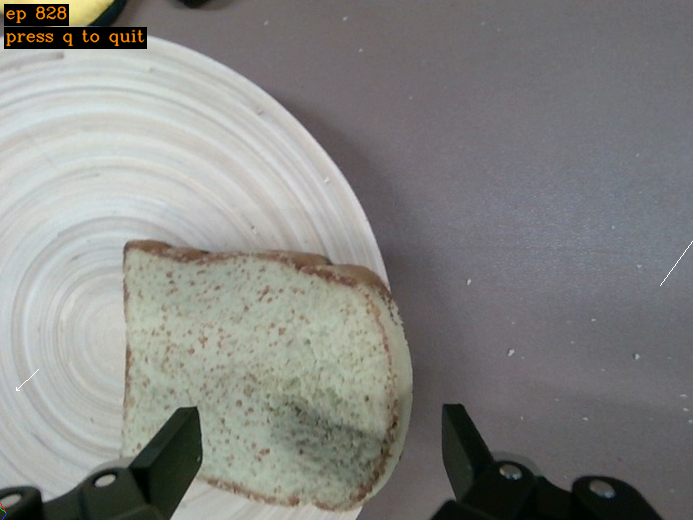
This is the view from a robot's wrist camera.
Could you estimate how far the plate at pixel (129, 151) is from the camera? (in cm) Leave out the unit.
21.4

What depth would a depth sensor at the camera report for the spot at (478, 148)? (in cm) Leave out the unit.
21.2

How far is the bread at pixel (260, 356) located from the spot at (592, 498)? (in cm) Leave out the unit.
13.1

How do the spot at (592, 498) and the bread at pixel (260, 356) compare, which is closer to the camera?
spot at (592, 498)

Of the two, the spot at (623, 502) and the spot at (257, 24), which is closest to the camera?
spot at (623, 502)

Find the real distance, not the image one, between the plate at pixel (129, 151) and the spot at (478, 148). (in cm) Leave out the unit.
17.9

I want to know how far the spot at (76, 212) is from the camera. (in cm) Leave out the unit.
22.8

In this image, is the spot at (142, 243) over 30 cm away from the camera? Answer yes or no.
no

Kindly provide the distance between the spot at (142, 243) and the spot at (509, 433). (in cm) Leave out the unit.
21.0

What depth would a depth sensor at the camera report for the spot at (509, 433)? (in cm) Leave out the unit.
21.4

